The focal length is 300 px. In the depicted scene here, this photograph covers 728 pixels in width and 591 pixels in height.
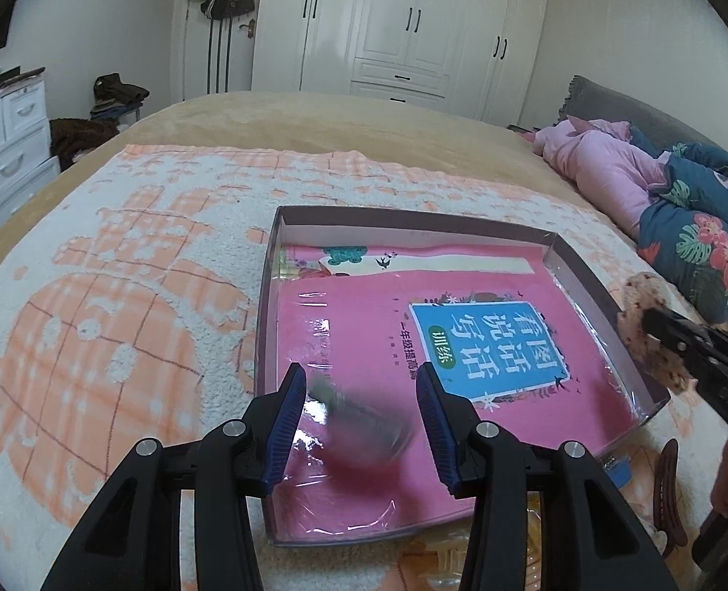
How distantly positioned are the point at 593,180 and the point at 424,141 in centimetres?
50.6

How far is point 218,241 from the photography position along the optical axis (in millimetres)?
242

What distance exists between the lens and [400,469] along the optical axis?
13.3cm

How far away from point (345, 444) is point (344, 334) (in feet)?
0.254

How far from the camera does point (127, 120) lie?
4.216 feet

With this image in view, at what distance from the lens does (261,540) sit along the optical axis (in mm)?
99

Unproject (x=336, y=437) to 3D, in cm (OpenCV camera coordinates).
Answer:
(-1.3, 6.9, 13.6)

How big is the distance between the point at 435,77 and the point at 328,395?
2.674 metres

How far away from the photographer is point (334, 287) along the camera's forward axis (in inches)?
8.86

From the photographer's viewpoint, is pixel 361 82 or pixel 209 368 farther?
pixel 361 82

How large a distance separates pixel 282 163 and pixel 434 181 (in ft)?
0.726

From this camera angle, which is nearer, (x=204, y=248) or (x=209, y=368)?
(x=209, y=368)

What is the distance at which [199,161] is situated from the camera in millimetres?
375

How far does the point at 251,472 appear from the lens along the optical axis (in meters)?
0.060

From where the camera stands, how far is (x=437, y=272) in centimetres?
25.9

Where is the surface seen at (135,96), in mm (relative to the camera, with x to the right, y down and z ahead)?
(-1471, -1299, 1214)

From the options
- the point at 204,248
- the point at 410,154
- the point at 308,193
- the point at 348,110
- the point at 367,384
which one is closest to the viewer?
the point at 367,384

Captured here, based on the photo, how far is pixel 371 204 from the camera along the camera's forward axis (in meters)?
0.335

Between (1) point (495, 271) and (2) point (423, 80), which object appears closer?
(1) point (495, 271)

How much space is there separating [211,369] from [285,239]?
0.128 meters

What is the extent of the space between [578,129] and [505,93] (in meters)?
1.874

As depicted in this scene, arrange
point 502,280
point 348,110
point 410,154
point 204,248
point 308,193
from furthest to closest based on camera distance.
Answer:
point 348,110, point 410,154, point 308,193, point 502,280, point 204,248

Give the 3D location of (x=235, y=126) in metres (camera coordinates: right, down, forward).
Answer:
(-0.286, -0.379, 0.562)
